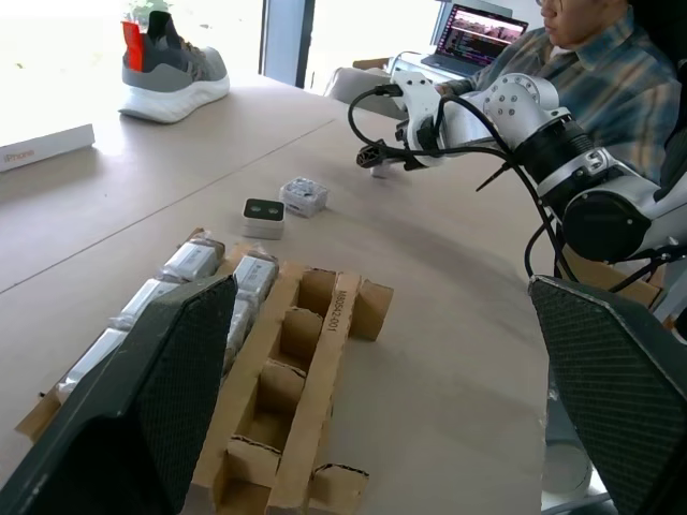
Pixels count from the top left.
Q1. Is the separation between the surface at <116, 177> and the camera under 0.26 m?
A1. no

Q2. Please report the distance between the lens and the surface at <323, 108>.
A2. 0.743 m

Q3. How far away does the plaid shirt seen at <601, 64> sit from the point where this was shot?
A3. 0.936 m

Q4. Could you work out the distance between the plaid shirt seen at <601, 64> and the surface at <116, 177>?
A4. 1.006 m

